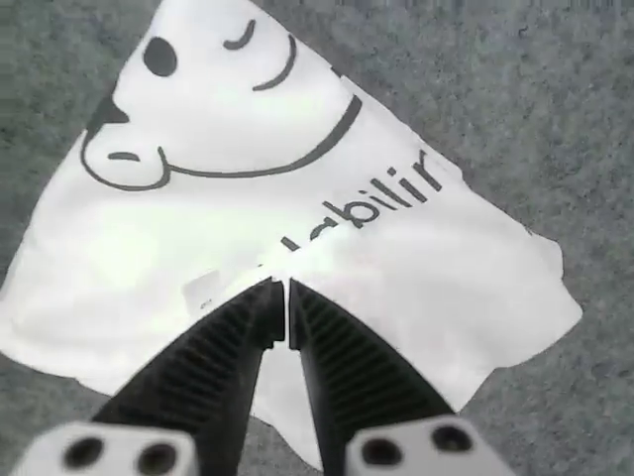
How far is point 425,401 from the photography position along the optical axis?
0.09 meters

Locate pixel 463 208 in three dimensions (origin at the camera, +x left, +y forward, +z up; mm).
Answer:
(-58, 172, 9)

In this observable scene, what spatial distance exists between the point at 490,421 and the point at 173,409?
0.563 ft

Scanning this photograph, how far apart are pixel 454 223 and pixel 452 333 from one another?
0.153 ft

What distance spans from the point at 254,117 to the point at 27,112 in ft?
0.27

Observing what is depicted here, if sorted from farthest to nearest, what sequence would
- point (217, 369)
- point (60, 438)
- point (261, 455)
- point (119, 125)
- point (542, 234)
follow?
1. point (261, 455)
2. point (542, 234)
3. point (119, 125)
4. point (217, 369)
5. point (60, 438)

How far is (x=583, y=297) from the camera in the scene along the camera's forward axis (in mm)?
191

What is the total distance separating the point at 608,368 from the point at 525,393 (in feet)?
0.13

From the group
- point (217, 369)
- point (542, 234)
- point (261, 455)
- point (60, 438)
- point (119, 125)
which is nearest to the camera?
point (60, 438)

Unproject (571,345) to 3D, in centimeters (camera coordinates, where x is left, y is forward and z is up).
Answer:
(-11.3, 19.7, -4.9)

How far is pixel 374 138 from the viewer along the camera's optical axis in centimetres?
16.6

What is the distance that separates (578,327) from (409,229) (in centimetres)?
9.0

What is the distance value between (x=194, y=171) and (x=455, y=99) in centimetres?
9.9

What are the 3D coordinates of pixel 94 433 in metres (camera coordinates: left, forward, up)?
(0.036, 0.075, -0.033)

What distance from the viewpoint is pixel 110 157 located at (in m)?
0.16

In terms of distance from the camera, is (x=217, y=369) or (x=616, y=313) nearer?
(x=217, y=369)

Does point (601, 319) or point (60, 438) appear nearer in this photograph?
point (60, 438)

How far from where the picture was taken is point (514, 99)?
16.7 centimetres

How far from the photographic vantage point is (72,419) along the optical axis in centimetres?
19.7

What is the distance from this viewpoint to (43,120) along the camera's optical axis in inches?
6.37

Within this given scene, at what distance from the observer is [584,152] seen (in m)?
0.17

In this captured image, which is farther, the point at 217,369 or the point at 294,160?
the point at 294,160

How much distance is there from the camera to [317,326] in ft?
0.37
